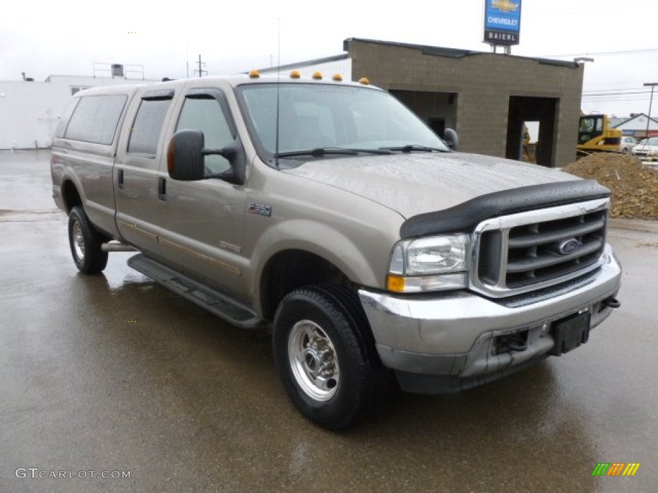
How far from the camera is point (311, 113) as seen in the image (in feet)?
13.6

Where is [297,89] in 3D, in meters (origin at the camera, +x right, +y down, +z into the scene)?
(-0.23, -1.16, 4.27)

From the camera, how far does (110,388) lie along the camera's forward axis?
12.7 feet

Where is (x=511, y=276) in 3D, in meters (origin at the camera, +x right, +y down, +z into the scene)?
(0.92, 0.15, 2.91)

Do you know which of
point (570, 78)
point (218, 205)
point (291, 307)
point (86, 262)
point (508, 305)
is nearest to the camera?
point (508, 305)

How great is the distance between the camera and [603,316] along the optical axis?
349 centimetres

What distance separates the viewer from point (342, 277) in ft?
11.8

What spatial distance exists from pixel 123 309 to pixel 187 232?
1637 millimetres

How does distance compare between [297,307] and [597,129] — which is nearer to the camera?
[297,307]

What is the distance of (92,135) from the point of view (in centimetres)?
610

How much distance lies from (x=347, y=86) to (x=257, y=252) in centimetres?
185

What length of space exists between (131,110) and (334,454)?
3.80 meters

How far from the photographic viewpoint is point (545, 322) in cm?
293

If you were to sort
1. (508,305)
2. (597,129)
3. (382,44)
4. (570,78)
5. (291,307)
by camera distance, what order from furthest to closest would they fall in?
1. (597,129)
2. (570,78)
3. (382,44)
4. (291,307)
5. (508,305)

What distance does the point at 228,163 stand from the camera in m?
3.93

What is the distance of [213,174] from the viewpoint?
387 centimetres

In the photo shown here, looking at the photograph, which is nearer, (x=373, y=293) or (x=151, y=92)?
(x=373, y=293)

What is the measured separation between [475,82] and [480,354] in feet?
70.3

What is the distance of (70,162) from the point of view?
21.4 feet

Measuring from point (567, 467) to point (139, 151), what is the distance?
4072mm

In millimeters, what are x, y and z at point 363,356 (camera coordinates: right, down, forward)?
(178, 571, 2988)

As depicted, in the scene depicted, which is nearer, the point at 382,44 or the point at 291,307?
the point at 291,307

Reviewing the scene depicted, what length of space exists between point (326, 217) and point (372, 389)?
95 cm
